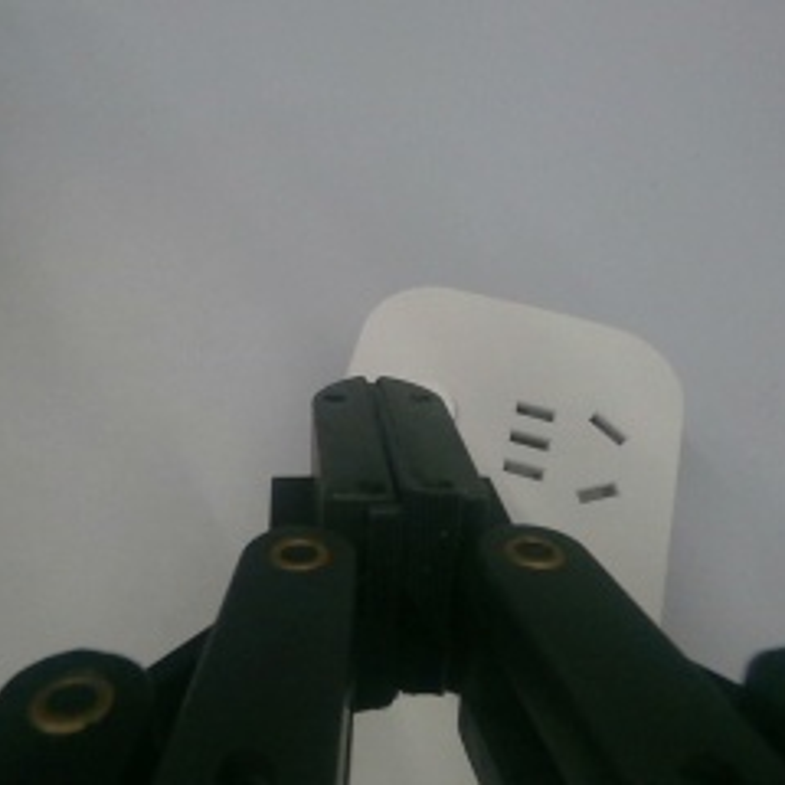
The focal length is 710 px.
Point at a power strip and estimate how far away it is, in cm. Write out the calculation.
Location: (560, 394)
Edges: (391, 297), (672, 496)
Apparent size = √((672 - 391)² + (496 - 297)²) = 344 px
True size ≈ 6.8 cm
Depth = focal length × true size / apparent size = 710 × 6.8 / 344 = 14.0 cm
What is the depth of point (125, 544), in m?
0.168
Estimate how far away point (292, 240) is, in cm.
20.5
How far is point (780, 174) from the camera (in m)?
0.208
